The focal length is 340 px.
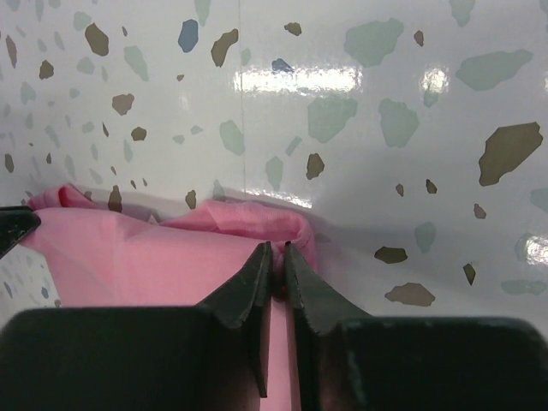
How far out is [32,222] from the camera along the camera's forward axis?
0.233 m

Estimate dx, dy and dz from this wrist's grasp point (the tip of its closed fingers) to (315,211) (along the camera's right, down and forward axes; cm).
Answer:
(1.8, -1.8, 1.1)

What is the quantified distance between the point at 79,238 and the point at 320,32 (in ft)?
0.637

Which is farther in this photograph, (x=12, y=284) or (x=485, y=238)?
(x=12, y=284)

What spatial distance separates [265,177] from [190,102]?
57 millimetres

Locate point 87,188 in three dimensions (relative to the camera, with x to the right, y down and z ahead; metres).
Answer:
(-0.142, -0.016, 0.246)

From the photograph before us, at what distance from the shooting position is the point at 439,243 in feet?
0.451

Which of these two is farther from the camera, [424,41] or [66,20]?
[66,20]

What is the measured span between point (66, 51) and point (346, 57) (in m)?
0.185

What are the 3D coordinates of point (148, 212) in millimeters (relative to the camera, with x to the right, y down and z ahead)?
(-87, 1, 220)

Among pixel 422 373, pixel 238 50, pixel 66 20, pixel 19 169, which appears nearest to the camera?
pixel 422 373

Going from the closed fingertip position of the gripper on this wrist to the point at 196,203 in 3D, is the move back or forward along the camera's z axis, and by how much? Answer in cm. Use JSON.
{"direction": "forward", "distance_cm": 4.8}

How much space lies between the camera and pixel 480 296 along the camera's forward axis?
136 millimetres

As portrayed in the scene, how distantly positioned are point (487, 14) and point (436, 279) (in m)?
0.099

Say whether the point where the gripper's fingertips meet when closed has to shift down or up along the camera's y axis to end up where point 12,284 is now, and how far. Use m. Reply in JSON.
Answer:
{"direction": "down", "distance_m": 0.065}

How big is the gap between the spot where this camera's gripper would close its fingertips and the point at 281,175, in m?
0.038

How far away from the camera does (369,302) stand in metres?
0.162

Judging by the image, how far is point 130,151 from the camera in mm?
210

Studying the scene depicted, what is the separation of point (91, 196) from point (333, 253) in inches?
7.40

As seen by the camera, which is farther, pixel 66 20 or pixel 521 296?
pixel 66 20

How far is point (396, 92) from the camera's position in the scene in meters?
0.128

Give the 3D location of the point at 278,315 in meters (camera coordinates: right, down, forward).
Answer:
(-0.001, 0.046, 0.148)

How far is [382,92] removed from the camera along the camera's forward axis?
13.0cm

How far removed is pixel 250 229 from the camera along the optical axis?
169 millimetres

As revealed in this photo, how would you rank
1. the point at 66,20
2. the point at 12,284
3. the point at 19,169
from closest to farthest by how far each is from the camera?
the point at 66,20 < the point at 19,169 < the point at 12,284

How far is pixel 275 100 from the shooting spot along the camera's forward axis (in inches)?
6.02

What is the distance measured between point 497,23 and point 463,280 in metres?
0.094
